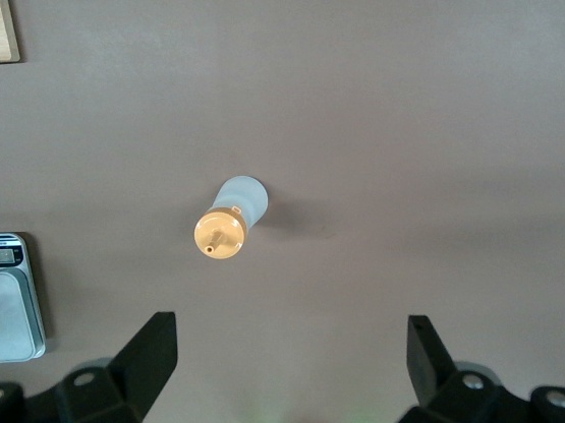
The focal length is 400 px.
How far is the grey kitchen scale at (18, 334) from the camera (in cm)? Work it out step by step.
True size ~ 19.3 cm
Edge pixels: (18, 236), (18, 361)
Size in pixels = 361 - 236 = 125 px
Distance = focal length * true size / size in pixels = 400 * 19.3 / 125 = 61.8 cm
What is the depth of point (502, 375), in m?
0.63
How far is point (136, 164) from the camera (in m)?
0.56
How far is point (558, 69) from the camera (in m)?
0.53
